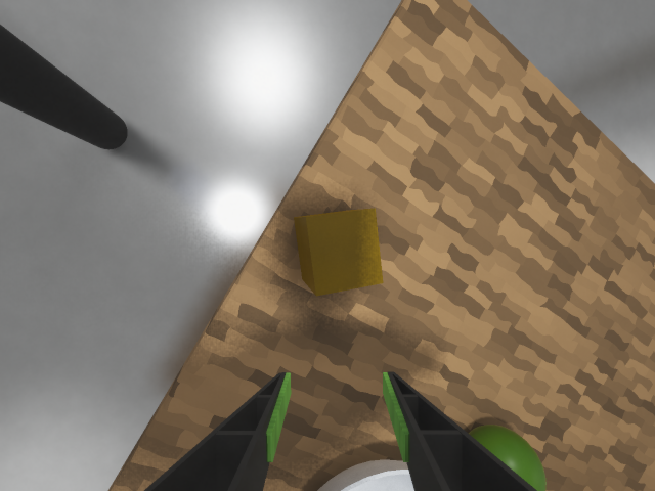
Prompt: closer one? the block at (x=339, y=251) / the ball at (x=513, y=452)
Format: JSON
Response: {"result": "block"}

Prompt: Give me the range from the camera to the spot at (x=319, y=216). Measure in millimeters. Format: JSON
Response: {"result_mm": 165}

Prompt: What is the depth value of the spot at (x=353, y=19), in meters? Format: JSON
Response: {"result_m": 0.860}

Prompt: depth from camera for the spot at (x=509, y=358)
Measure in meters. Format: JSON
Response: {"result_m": 0.263}

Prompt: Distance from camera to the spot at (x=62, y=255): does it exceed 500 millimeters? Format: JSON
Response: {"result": true}

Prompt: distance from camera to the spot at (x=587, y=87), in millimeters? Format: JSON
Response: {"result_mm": 1075}

